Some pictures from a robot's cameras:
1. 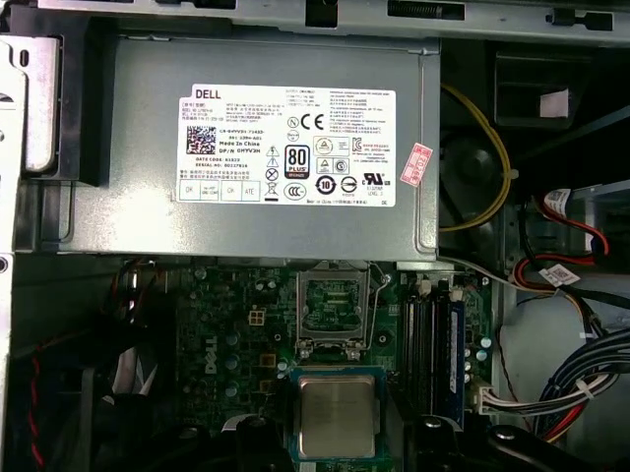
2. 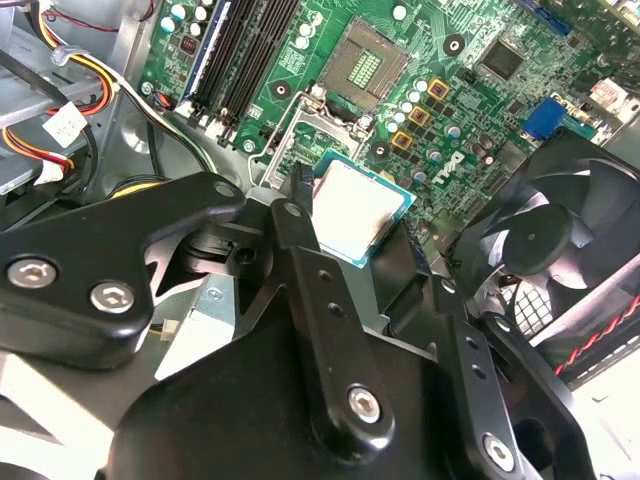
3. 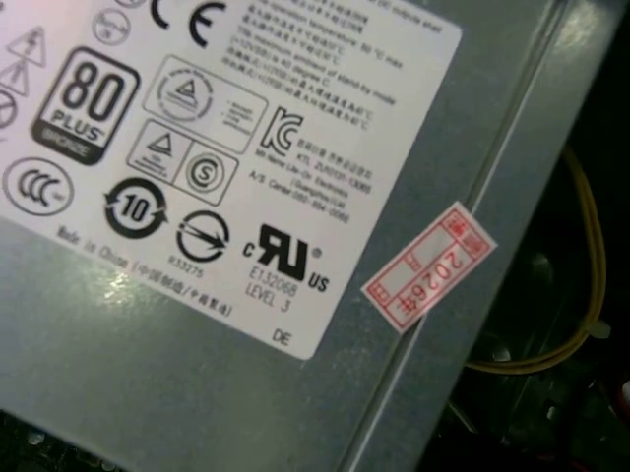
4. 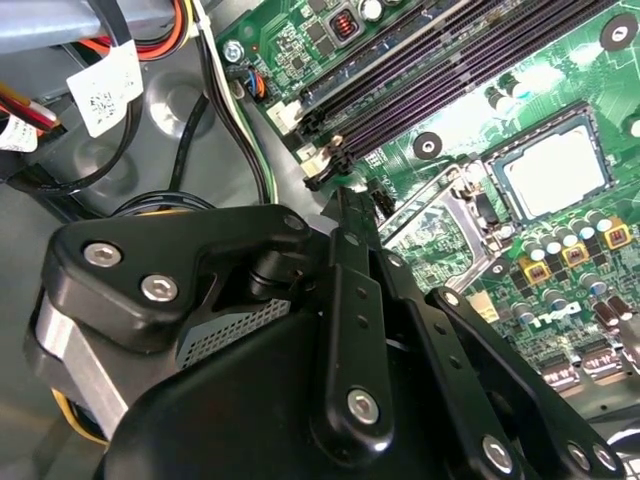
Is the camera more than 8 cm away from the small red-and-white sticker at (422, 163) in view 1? Yep
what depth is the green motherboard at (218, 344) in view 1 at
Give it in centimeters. Depth: 27.5 cm.
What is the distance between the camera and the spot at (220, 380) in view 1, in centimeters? Close to 27.5 cm.
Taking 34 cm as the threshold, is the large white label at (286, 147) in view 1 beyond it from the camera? Nope
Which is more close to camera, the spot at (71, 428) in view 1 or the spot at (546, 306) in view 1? The spot at (71, 428) in view 1.
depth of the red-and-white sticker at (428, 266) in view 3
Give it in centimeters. I'd say 4.4 cm.
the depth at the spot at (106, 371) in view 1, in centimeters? The depth is 14.2 cm.
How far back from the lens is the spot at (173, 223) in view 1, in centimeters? About 13.6 cm from the camera.
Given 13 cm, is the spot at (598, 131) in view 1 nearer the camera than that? Nope
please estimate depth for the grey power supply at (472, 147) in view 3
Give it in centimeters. Around 4.5 cm.
